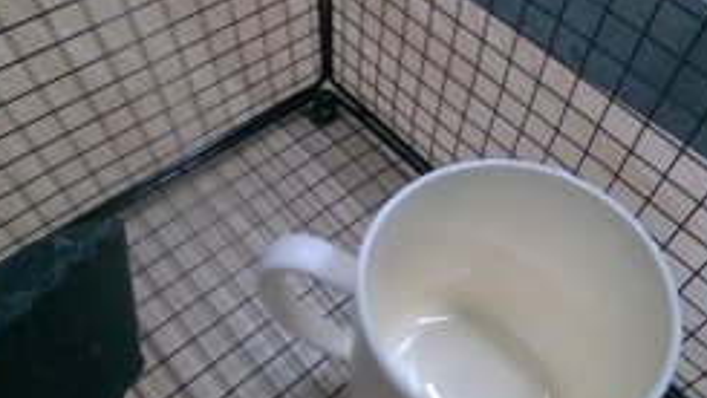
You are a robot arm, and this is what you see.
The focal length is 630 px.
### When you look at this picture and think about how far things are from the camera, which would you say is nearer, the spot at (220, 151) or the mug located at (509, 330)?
mug located at (509, 330)

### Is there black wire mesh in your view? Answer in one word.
Yes

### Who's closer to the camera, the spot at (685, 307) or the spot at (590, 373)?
spot at (590, 373)

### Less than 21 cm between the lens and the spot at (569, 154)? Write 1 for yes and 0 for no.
0

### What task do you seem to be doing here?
I seem to be placing a mug into a wire basket or picking it up from there.

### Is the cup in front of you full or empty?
The cup looks empty.

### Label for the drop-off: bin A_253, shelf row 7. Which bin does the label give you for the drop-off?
Bin A_253

